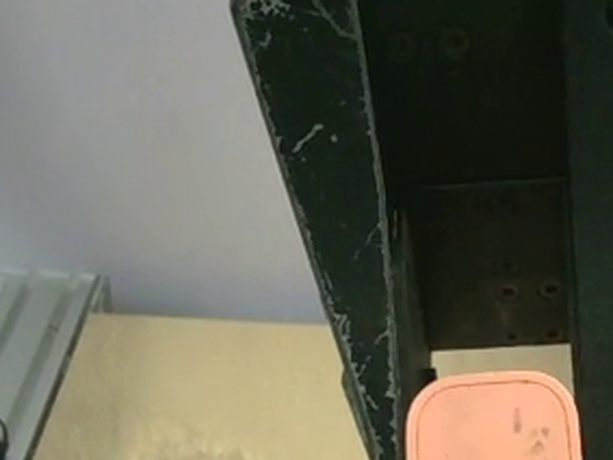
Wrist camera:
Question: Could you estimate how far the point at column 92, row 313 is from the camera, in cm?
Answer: 75.7 centimeters

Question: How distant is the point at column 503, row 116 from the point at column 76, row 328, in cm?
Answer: 59.6 centimeters

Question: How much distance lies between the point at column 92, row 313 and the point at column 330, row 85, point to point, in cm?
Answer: 61.9 centimeters

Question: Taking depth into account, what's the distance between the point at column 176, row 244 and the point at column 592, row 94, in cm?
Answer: 62.1 centimeters

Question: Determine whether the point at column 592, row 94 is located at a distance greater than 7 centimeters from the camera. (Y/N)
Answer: Y

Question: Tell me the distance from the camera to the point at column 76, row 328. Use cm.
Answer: 73.5 centimeters

